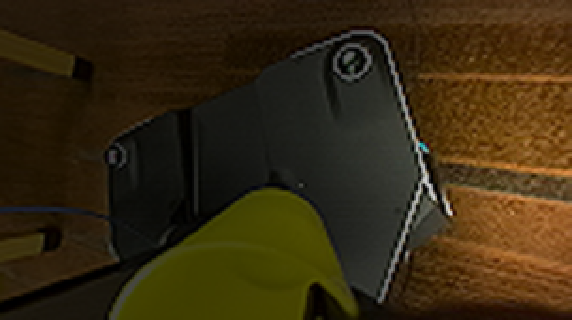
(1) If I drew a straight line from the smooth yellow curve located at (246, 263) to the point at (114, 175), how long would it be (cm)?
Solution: 66.3 cm
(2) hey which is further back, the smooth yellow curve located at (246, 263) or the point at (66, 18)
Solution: the point at (66, 18)
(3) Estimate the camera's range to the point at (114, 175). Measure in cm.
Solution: 69.1 cm
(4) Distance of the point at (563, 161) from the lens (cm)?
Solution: 57.3 cm
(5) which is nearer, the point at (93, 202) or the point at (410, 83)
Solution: the point at (410, 83)
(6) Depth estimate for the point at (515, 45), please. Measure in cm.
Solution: 60.5 cm
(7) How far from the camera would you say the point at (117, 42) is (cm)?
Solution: 108.7 cm
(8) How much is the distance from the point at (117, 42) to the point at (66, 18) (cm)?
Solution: 32.7 cm
